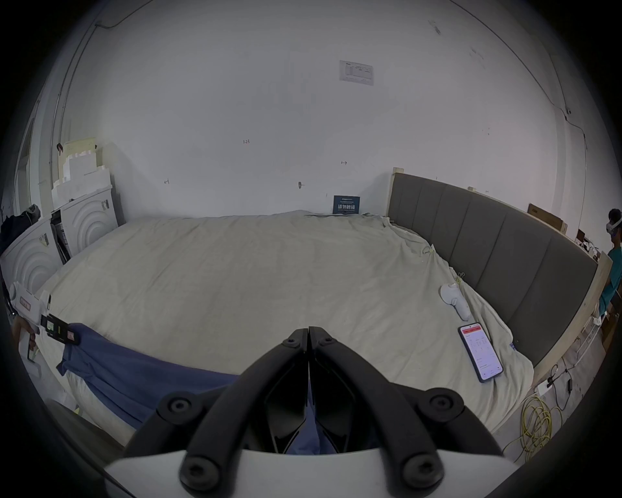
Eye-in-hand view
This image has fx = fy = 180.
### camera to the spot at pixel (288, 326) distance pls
Approx. 38 cm.

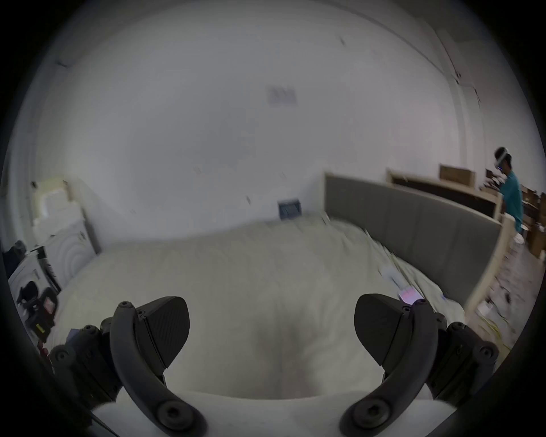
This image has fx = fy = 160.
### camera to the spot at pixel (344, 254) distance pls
Approx. 65 cm.

